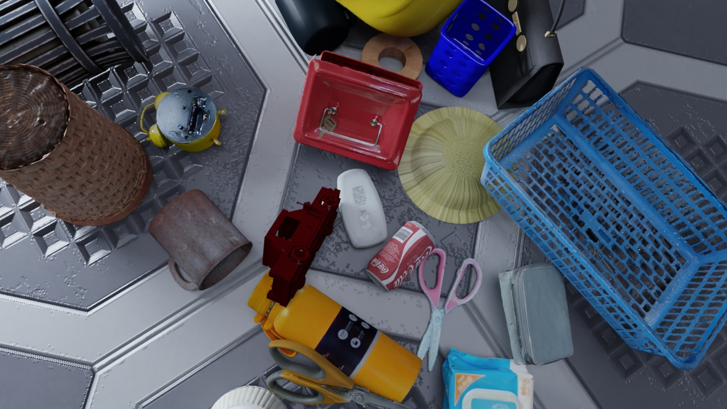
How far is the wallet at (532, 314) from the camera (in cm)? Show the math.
Edges: (529, 264), (545, 363)
Actual size across the line of sight ≈ 13.7 cm
Size in the image = √((545 − 529)² + (363 − 264)²) = 100 px
Focal length ≈ 520 px
Depth = focal length × actual size ÷ size in the image = 520 × 13.7 ÷ 100 = 71.2 cm
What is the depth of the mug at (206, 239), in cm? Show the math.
Edges: (162, 207), (227, 275)
Actual size across the line of sight ≈ 12.6 cm
Size in the image = √((227 − 162)² + (275 − 207)²) = 94 px
Depth = focal length × actual size ÷ size in the image = 520 × 12.6 ÷ 94 = 69.7 cm
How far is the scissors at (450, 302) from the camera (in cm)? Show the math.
Edges: (474, 259), (417, 356)
Actual size across the line of sight ≈ 15.7 cm
Size in the image = √((474 − 417)² + (356 − 259)²) = 113 px
Depth = focal length × actual size ÷ size in the image = 520 × 15.7 ÷ 113 = 72.2 cm
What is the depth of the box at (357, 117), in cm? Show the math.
Edges: (302, 91), (412, 124)
Actual size across the line of sight ≈ 16.3 cm
Size in the image = √((412 − 302)² + (124 − 91)²) = 115 px
Depth = focal length × actual size ÷ size in the image = 520 × 16.3 ÷ 115 = 73.7 cm
